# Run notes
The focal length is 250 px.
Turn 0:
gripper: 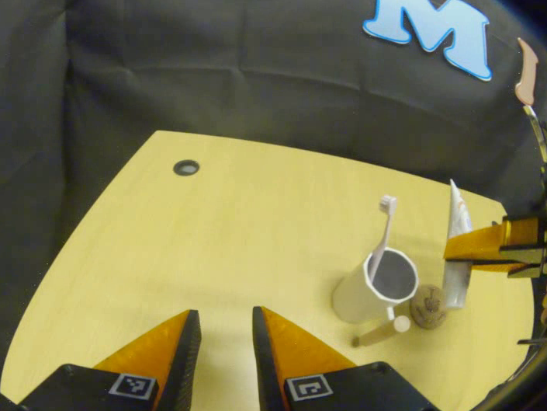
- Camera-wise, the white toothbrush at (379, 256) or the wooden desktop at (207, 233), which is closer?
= white toothbrush
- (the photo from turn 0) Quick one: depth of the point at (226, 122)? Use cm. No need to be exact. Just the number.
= 60
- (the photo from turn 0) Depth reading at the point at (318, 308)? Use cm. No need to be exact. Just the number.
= 32
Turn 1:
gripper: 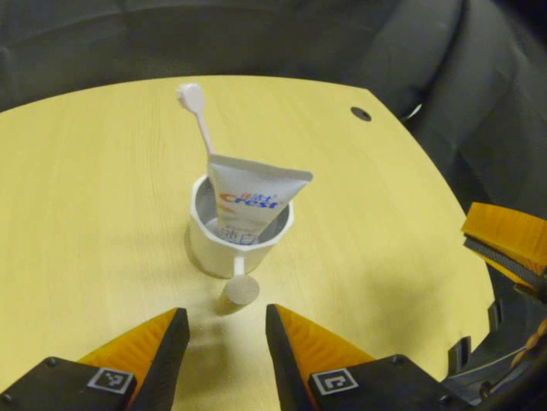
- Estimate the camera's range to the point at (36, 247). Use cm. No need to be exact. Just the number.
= 19
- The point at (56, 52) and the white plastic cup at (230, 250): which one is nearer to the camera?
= white plastic cup at (230, 250)
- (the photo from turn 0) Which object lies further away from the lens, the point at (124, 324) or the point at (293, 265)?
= point at (293, 265)
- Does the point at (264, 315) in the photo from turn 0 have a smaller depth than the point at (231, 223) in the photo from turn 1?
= yes
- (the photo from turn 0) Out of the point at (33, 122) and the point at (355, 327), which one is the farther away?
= point at (33, 122)
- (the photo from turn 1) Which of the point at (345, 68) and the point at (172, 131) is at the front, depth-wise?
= point at (172, 131)
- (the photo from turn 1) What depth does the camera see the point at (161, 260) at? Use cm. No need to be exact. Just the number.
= 24
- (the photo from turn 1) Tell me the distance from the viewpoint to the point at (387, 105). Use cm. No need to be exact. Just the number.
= 80
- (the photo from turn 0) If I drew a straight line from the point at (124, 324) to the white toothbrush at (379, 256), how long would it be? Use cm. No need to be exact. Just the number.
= 34
